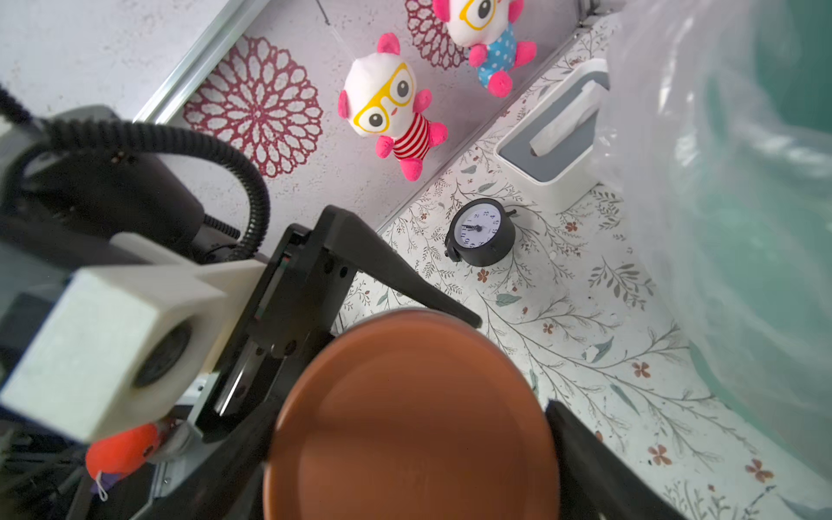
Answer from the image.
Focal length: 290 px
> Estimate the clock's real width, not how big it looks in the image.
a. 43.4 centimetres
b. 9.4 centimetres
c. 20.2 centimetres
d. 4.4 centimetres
b
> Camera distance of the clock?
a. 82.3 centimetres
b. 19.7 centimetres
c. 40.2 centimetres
c
